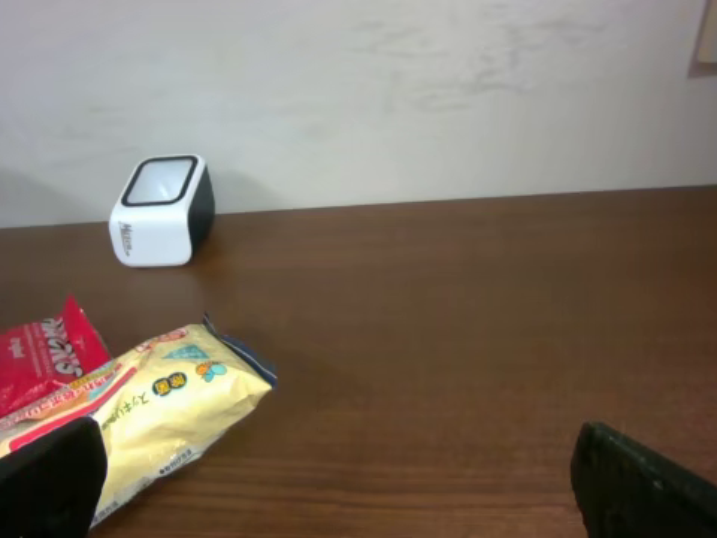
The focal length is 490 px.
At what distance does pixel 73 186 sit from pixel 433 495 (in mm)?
611

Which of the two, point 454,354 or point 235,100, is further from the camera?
point 235,100

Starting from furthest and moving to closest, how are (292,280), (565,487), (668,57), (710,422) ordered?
(668,57), (292,280), (710,422), (565,487)

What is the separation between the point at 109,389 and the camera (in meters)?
0.30

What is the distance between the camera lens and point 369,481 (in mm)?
280

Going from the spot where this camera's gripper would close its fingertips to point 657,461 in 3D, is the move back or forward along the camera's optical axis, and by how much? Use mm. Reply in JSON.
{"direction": "back", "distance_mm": 18}

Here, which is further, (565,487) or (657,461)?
(565,487)

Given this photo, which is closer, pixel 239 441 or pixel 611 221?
pixel 239 441

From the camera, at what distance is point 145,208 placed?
1.659 feet

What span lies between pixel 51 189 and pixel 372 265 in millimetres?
468

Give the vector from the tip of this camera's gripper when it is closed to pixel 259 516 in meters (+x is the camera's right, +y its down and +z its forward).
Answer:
(-0.051, 0.103, 0.171)

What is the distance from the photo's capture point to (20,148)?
2.012 ft

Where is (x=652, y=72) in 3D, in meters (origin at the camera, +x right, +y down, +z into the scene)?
(0.323, -0.217, 0.544)

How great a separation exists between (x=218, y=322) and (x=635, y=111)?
20.32 inches

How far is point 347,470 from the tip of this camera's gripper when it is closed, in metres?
0.21

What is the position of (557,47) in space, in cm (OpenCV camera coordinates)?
(21.7, -24.2, 53.5)

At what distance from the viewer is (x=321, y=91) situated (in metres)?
0.57

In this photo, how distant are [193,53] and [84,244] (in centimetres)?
27.5

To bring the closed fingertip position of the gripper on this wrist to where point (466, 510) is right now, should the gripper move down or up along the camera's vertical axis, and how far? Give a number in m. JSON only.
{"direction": "down", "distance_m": 0.095}

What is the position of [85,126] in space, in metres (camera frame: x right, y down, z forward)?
(-0.347, -0.181, 0.596)

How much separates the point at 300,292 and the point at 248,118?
0.827ft

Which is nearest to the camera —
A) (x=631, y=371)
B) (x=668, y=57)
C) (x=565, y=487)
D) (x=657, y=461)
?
(x=657, y=461)

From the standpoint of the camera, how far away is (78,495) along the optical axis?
3.30 inches

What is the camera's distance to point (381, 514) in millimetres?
263

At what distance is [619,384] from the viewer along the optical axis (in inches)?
13.13

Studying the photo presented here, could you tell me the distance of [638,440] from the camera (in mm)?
294

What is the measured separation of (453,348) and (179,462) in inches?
8.23
